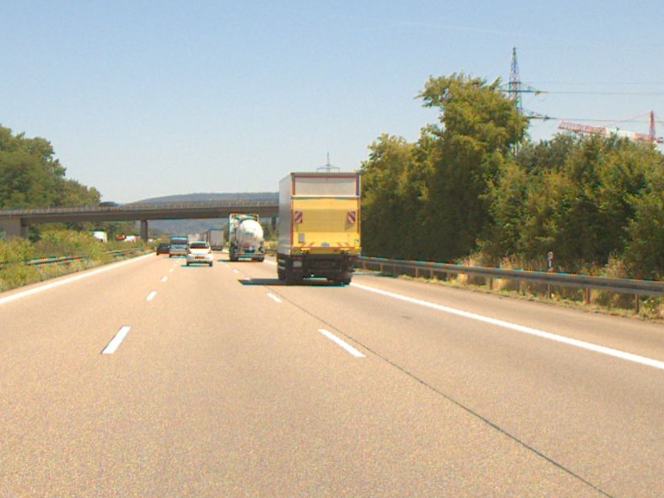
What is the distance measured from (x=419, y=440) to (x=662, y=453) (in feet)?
5.98

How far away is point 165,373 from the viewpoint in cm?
1610

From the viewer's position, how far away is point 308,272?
52227mm

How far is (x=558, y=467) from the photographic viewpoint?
32.2ft

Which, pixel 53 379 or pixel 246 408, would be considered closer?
pixel 246 408

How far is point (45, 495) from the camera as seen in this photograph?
27.2ft

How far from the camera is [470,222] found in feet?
217

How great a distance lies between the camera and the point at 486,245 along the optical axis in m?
61.8

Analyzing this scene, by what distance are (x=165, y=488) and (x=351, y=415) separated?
13.4 feet

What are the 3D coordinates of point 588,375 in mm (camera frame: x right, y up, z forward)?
(2995, -1418, 16681)

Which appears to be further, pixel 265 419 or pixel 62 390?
pixel 62 390

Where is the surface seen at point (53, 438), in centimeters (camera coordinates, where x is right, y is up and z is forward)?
(-216, -140, 1069)

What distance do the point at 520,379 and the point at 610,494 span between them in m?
7.31

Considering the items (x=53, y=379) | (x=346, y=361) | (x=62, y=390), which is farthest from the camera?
(x=346, y=361)

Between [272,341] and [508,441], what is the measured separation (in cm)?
1061

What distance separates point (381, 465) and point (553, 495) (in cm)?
144

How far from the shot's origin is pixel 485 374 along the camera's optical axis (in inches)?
660

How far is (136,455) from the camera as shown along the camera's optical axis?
9805mm

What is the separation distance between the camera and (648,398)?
14343 millimetres

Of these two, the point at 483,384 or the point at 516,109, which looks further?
the point at 516,109

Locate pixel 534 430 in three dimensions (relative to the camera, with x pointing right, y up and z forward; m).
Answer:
(1.66, -1.43, 11.69)

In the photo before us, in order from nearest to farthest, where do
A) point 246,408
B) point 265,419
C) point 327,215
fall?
point 265,419 → point 246,408 → point 327,215

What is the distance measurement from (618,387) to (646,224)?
2536 centimetres
